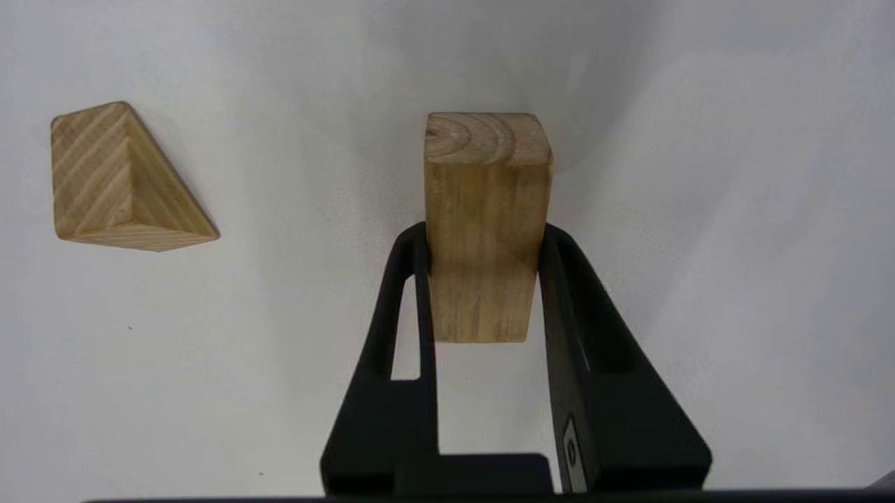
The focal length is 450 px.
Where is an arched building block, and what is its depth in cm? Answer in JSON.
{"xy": [487, 181], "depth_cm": 10.0}
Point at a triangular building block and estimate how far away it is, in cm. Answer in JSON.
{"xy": [119, 181], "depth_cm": 12.1}
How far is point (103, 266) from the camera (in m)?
0.163
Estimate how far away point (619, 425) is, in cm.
6.7
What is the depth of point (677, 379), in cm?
19.8
